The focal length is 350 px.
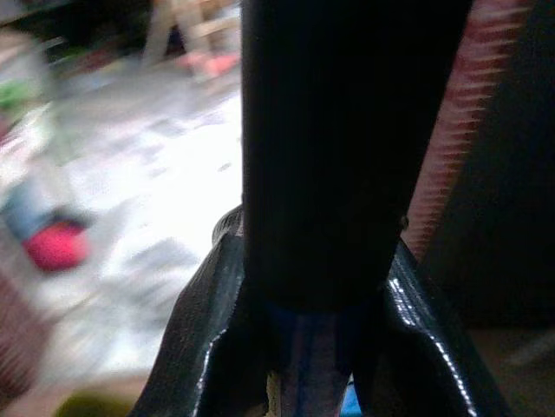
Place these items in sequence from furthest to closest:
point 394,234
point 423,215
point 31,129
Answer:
1. point 31,129
2. point 423,215
3. point 394,234

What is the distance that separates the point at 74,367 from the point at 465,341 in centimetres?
104.9

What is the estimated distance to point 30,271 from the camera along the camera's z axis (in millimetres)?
840

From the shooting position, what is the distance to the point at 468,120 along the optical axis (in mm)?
564

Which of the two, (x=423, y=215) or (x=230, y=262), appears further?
(x=423, y=215)

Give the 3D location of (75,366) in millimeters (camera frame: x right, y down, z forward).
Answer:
(-502, 406, 875)

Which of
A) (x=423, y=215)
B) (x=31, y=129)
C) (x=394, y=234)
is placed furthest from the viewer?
(x=31, y=129)

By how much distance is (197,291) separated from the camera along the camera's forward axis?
0.062 meters

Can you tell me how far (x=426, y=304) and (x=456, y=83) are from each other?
0.599 meters

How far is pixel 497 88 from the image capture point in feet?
1.741

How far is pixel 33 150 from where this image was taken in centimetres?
95.0

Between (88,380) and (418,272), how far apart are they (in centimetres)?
101.3

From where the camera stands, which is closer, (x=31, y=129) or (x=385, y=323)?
(x=385, y=323)

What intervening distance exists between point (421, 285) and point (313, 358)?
0.024m

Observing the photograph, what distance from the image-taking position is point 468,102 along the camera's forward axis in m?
0.544

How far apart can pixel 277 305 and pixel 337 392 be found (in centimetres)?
3.0

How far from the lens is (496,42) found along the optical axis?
0.488m

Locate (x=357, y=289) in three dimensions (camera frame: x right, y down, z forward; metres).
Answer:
(0.013, 0.014, 0.058)

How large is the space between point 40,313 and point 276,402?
99.4 centimetres

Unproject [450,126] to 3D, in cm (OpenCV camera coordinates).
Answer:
(28.5, -12.6, 58.6)

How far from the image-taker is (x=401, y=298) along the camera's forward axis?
0.197ft

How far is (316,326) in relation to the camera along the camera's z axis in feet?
0.198

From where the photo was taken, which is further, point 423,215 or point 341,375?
point 423,215
